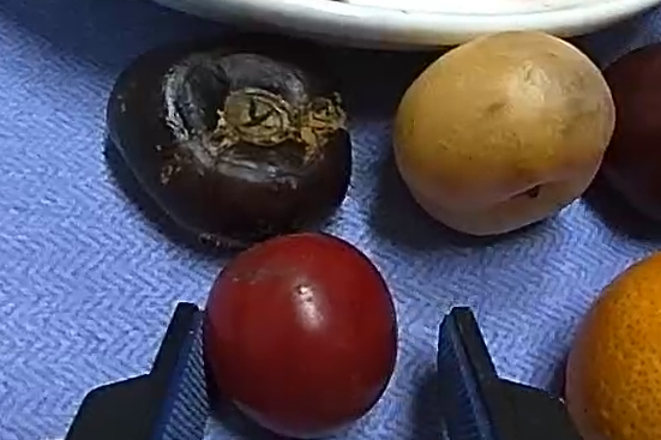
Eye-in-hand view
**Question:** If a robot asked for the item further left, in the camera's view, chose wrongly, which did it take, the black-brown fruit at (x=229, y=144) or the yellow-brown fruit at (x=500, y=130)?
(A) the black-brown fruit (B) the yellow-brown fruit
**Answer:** (B)

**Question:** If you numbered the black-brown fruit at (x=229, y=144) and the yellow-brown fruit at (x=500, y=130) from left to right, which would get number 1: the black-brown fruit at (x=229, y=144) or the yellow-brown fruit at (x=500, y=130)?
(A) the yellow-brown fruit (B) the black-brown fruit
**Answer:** (B)

